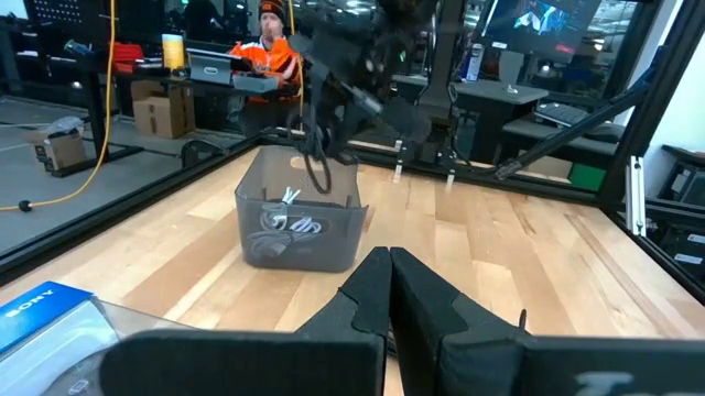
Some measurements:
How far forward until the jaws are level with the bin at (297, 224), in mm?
244
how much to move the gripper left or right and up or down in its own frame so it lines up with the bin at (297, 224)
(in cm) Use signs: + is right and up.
(-7.1, -9.4)
